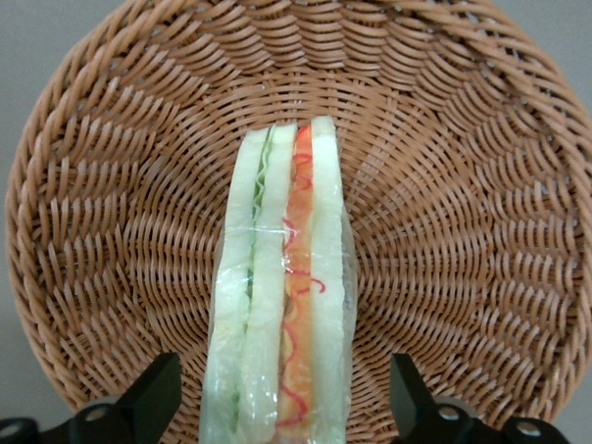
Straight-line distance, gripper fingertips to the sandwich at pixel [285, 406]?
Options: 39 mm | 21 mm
39 mm
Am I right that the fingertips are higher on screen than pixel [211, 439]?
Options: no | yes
yes
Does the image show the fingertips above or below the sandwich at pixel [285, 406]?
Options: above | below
above
